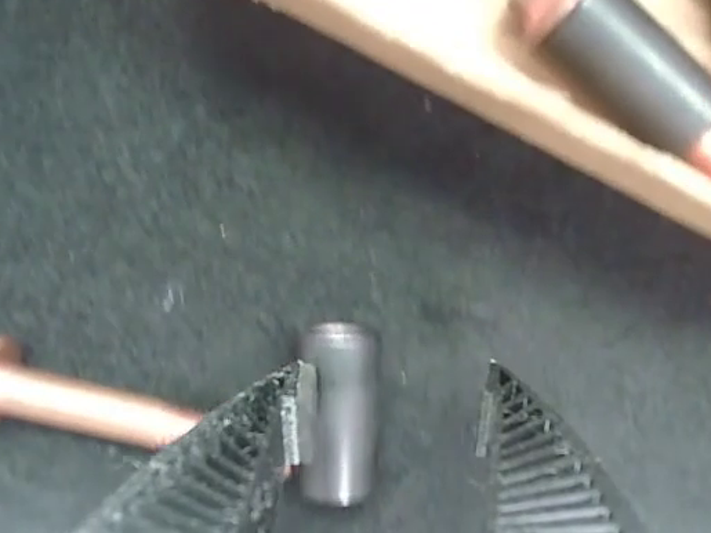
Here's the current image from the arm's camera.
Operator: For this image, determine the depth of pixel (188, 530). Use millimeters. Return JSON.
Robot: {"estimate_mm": 86}
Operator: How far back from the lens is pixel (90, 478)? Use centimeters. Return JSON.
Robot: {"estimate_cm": 14.6}
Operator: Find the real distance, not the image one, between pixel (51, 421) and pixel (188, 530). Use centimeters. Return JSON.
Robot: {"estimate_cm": 6.4}
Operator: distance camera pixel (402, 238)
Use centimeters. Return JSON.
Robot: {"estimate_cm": 13.9}
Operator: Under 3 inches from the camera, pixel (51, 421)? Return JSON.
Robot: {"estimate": false}
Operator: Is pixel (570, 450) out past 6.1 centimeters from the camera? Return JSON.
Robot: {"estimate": true}
